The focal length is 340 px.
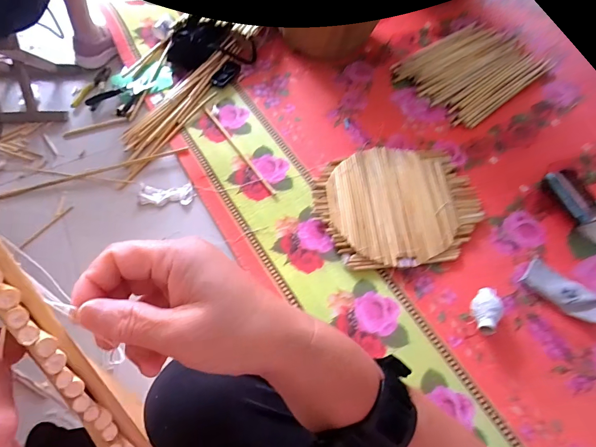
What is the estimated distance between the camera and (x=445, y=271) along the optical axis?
796 millimetres

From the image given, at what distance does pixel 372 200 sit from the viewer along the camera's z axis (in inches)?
33.77

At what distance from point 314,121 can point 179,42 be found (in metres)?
0.483

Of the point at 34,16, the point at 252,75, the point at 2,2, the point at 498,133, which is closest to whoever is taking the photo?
the point at 2,2

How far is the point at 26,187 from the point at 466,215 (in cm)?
110.3

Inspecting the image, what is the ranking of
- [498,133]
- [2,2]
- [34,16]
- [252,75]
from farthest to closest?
[252,75] → [498,133] → [34,16] → [2,2]

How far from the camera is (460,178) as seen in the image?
2.915 ft

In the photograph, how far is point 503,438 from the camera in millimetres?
649

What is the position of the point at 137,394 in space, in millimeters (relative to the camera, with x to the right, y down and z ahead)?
(-144, 153, 308)

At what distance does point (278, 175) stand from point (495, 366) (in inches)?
25.81

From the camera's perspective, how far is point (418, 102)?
1047mm

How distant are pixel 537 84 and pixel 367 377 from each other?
49.18 inches

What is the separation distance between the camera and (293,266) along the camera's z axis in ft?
2.578

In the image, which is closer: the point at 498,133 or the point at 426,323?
the point at 426,323

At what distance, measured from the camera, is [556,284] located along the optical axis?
2.435 feet

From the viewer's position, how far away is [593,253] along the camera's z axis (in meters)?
0.779

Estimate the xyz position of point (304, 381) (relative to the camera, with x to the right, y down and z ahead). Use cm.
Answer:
(0.4, 9.3, 20.3)

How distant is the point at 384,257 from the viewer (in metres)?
0.791

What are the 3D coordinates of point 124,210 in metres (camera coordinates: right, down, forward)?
(-0.435, -0.033, 0.861)

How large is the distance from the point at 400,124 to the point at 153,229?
2.452ft

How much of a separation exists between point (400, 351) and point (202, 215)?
550 mm

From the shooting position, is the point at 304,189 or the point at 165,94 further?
the point at 165,94

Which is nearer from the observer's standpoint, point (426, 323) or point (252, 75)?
point (426, 323)
